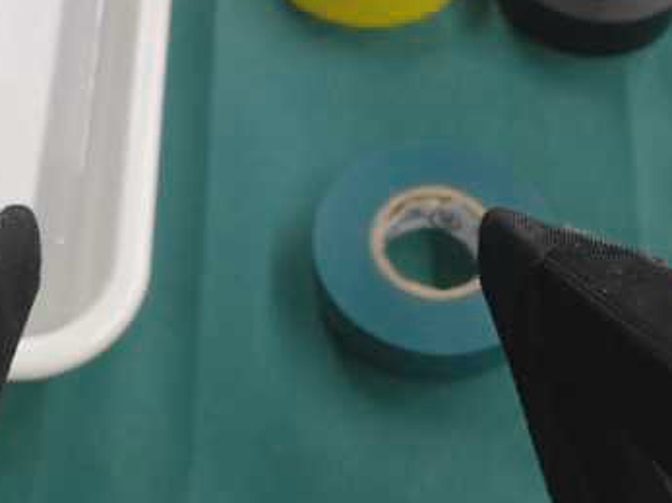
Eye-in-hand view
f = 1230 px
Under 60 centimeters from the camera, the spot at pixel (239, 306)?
yes

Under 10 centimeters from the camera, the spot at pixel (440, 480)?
no

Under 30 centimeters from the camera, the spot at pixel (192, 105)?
no

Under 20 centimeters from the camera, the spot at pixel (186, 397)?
no

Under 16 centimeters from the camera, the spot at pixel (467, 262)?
no

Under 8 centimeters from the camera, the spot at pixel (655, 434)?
no

